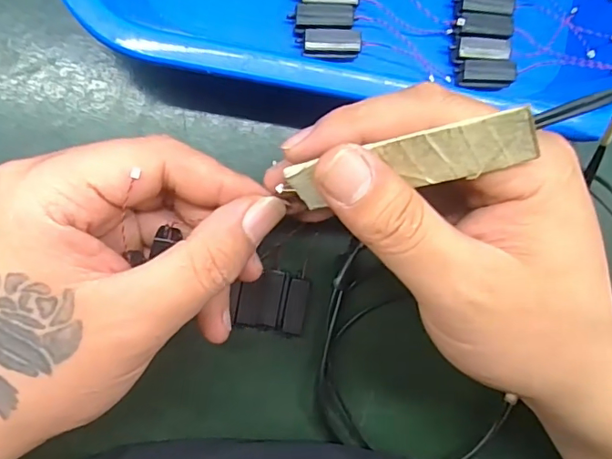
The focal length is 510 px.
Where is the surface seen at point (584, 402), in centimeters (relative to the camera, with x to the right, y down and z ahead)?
(10.1, 6.3, 18.5)

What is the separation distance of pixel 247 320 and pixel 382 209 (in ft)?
0.362

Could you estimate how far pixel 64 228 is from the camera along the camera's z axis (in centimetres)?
16.3

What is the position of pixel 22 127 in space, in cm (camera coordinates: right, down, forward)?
(-12.9, -4.6, 23.1)

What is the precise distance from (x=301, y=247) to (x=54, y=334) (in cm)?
11.5

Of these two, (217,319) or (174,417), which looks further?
(174,417)

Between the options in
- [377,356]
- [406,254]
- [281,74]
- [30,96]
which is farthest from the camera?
[377,356]

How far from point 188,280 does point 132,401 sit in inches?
4.31

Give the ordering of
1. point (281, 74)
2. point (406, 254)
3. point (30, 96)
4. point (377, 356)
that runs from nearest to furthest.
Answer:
point (406, 254), point (281, 74), point (30, 96), point (377, 356)

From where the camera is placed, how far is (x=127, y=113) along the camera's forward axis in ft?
0.777

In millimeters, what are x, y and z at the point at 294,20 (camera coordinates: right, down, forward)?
(-5, -97, 235)

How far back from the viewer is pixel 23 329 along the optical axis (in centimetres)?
15.7

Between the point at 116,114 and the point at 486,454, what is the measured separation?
26.7 cm

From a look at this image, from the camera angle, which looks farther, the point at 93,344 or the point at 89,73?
the point at 89,73

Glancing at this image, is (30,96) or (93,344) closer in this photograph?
(93,344)

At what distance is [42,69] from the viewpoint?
0.229 metres

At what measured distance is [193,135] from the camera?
0.243 meters

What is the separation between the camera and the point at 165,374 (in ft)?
0.811

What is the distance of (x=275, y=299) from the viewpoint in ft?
0.797

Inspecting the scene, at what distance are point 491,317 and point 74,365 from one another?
0.439 ft

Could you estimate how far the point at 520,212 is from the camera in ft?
0.552

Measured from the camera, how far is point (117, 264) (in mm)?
177

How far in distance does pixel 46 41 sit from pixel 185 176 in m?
0.113
